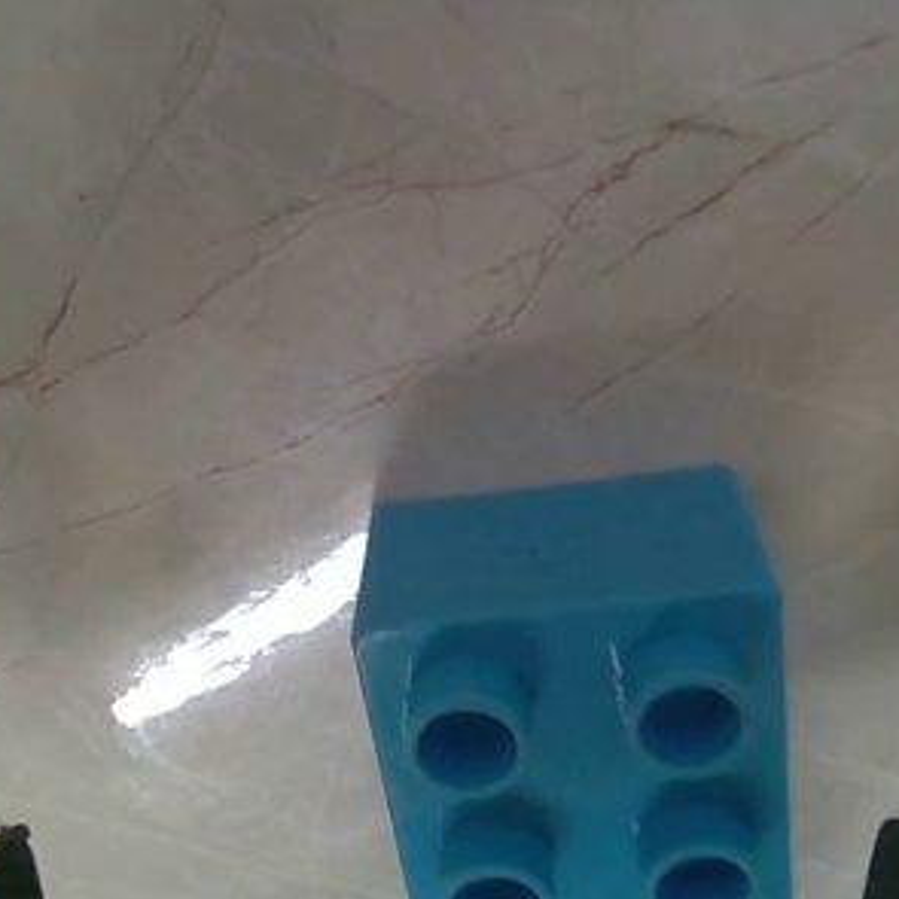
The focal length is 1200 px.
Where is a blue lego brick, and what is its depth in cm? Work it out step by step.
Pixel: (571, 647)
Opposite edges: (397, 833), (787, 813)
Span in the image = √((787 - 397)² + (833 - 813)²) = 391 px
Actual span ≈ 3.0 cm
Distance from the camera = focal length × actual span / span in the image = 1200 × 3.0 / 391 = 9.2 cm
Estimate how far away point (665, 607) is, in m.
0.086
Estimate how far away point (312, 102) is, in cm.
9.0
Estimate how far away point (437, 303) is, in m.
0.096
